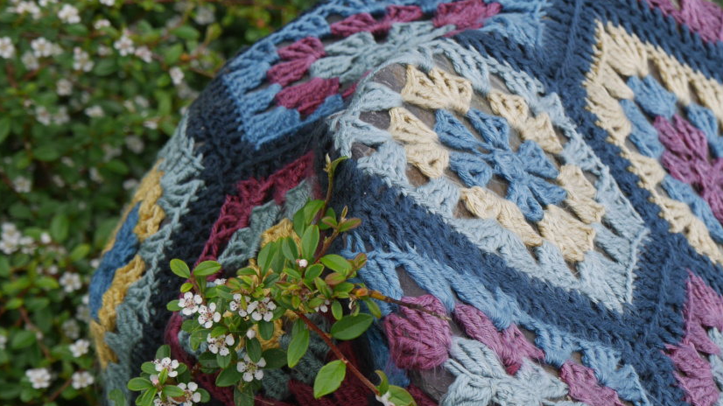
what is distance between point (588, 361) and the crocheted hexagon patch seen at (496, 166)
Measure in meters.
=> It's about 0.082 m.
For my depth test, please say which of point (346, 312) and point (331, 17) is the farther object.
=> Point (331, 17), I'd say.
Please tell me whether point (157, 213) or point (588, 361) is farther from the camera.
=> Point (157, 213) is more distant.
